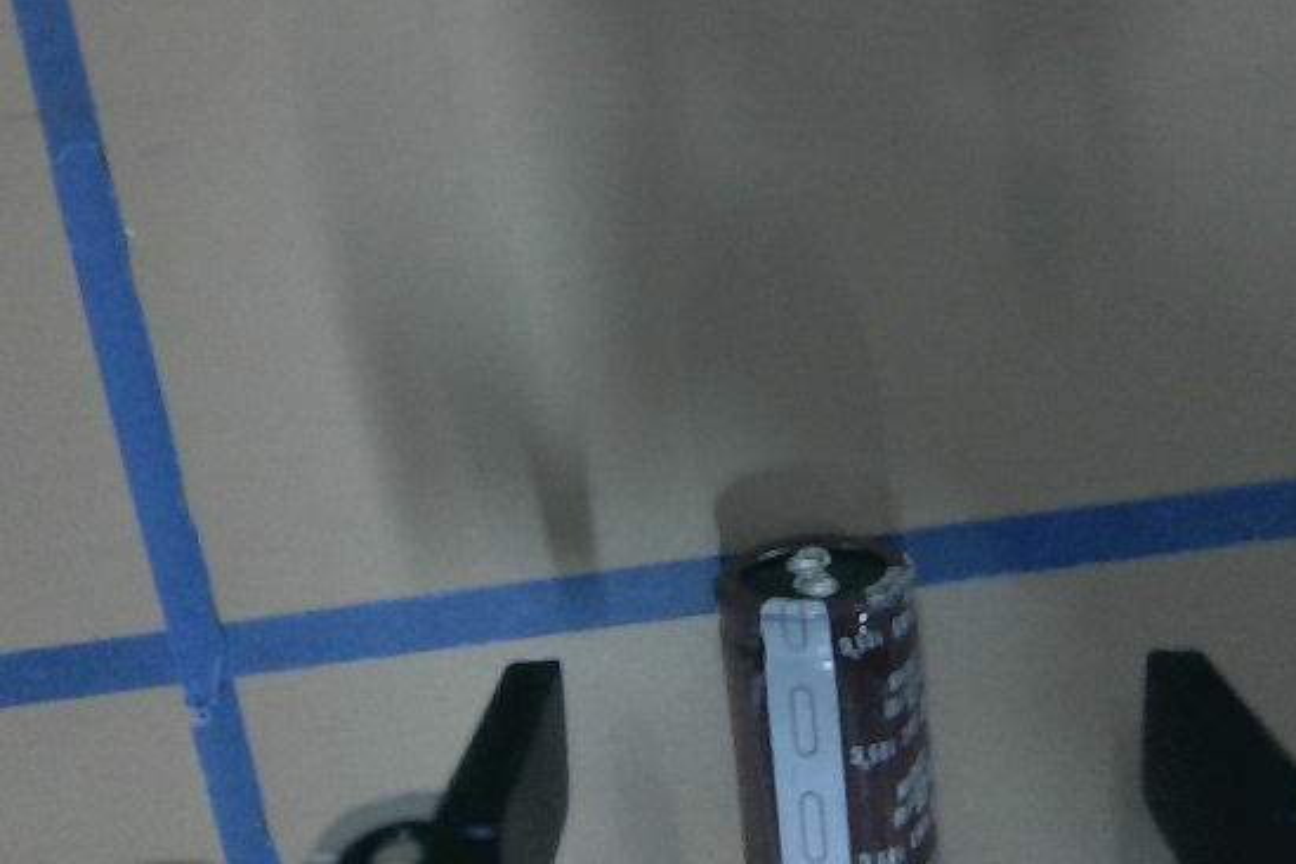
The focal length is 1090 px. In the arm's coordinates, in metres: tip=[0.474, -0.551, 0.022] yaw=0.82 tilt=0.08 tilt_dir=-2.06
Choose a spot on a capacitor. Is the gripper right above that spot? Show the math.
Capacitor: at (815, 610)
Spot straight below the gripper: (846, 664)
Gap right in the picture ≈ -0.004 m
Gap up in the picture ≈ 0.009 m
Picture right, in the arm's axes = (cos(yaw), sin(yaw)) = (cos(0.82), sin(0.82)) = (0.682, 0.731)
Picture up, in the arm's axes = (-sin(yaw), cos(yaw)) = (-0.731, 0.682)
Move = gap right × picture right + gap up × picture up = -0.004 × (0.682, 0.731) + 0.009 × (-0.731, 0.682) = (-0.009, 0.003) m
New position = tip + move = (0.474, -0.551) + (-0.009, 0.003) = (0.465, -0.548) m
Distance to move = √((-0.009)² + 0.003²) = 0.009 m
Lined up (within 0.02 m)? 0.009 < 0.02, so yes
